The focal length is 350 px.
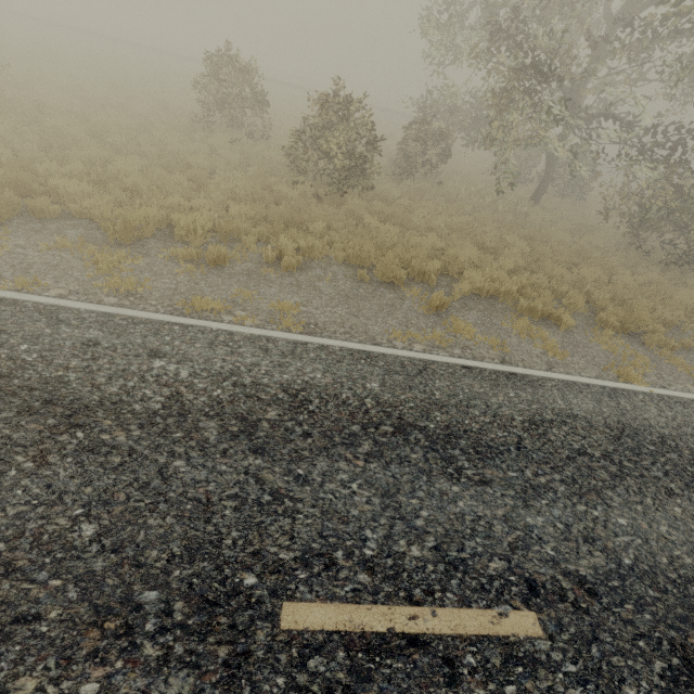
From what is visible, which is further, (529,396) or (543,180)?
(543,180)

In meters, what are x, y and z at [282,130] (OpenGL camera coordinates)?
(-3.17, 10.63, -17.05)

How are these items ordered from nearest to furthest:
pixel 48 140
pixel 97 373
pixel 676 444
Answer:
pixel 97 373 < pixel 676 444 < pixel 48 140

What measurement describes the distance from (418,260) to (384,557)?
6714 millimetres

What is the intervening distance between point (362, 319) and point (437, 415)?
254cm

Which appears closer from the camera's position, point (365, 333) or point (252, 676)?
point (252, 676)

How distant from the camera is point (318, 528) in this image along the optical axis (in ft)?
10.7

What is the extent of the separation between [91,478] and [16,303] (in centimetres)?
333

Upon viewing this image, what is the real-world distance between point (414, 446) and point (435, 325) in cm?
331

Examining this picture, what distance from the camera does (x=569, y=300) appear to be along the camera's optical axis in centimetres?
817

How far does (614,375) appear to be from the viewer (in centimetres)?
686

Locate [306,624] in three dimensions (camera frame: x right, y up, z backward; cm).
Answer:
(-32, -215, -269)

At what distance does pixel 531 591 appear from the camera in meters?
3.22

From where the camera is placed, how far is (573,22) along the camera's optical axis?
937cm

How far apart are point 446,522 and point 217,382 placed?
3110mm

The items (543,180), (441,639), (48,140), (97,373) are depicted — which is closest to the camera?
(441,639)

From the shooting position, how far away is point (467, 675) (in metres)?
2.66

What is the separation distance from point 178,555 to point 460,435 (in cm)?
338

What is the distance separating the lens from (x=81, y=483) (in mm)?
3143

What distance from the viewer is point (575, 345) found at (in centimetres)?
753

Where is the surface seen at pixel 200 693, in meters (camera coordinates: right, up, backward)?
(-0.98, -2.30, -2.30)

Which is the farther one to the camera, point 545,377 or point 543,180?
point 543,180

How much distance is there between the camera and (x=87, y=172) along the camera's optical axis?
868cm
